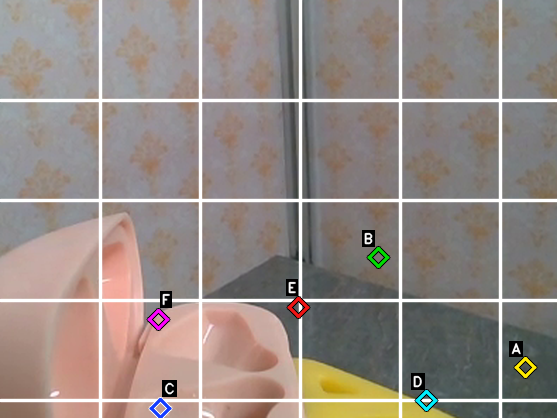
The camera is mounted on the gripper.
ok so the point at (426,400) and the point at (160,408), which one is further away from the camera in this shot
The point at (426,400) is further away.
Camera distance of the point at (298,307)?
Approximately 75.0 centimetres.
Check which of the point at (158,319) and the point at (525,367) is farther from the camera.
The point at (525,367) is farther.
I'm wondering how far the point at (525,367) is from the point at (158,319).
They're about 62.3 centimetres apart.
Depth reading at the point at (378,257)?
Around 86.3 centimetres.
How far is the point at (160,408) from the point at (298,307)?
69.3 centimetres or so.
